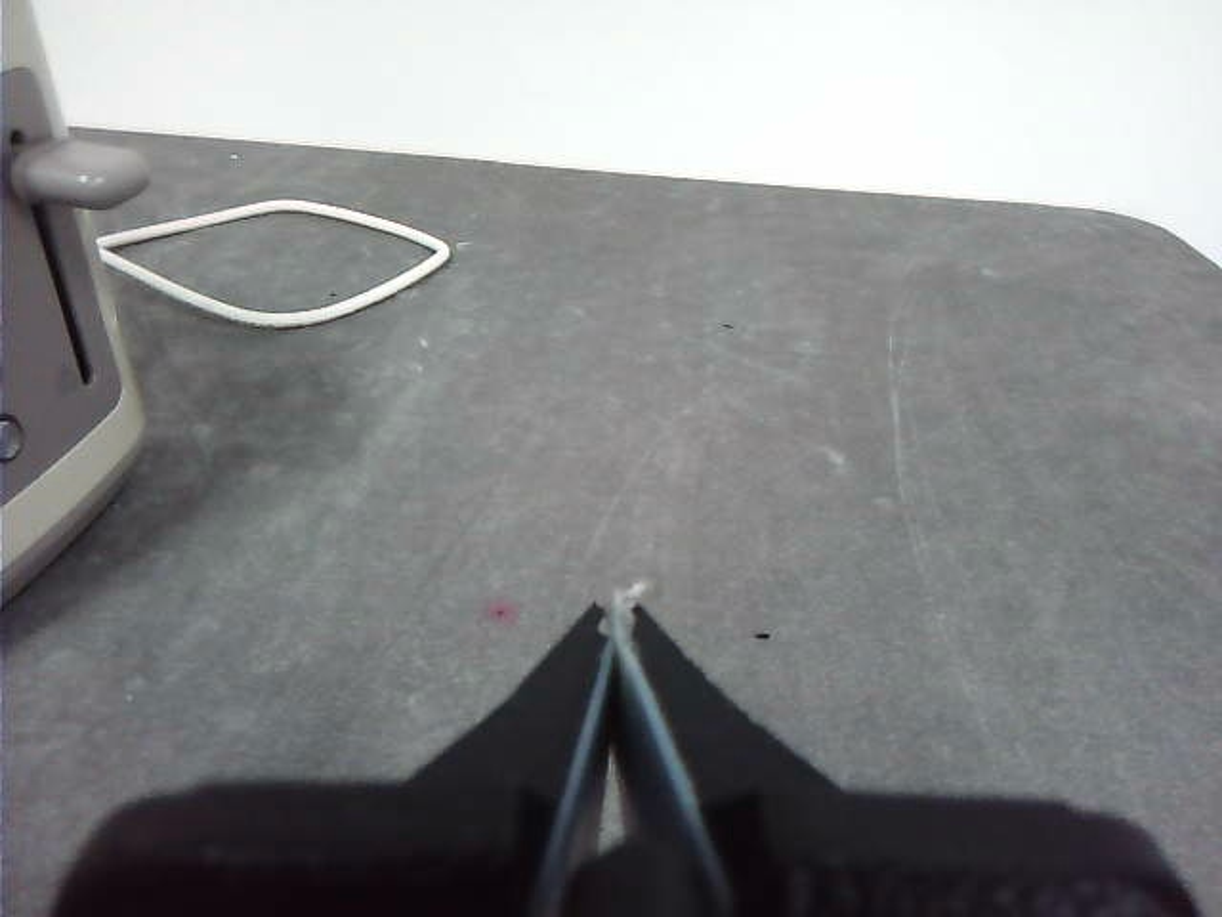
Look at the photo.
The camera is 212mm above the table.
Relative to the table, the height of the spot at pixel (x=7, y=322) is 92mm.
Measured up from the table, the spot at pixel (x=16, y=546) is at 30mm.
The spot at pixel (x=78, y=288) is 88mm above the table.
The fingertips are 115mm off the table.
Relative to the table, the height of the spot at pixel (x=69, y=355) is 71mm.
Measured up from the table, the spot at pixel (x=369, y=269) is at 0mm.
